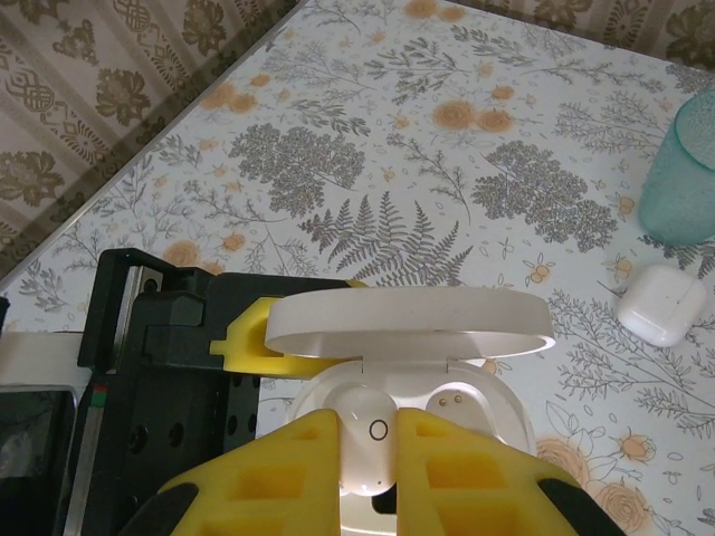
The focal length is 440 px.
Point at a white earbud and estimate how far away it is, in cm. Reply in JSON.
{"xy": [365, 410], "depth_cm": 9.5}
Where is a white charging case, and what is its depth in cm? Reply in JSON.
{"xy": [355, 323], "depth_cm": 7.8}
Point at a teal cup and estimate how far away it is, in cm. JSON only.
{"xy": [676, 207], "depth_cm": 29.4}
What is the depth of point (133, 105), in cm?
54.0
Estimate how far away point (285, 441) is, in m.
0.076
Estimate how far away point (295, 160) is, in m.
0.450
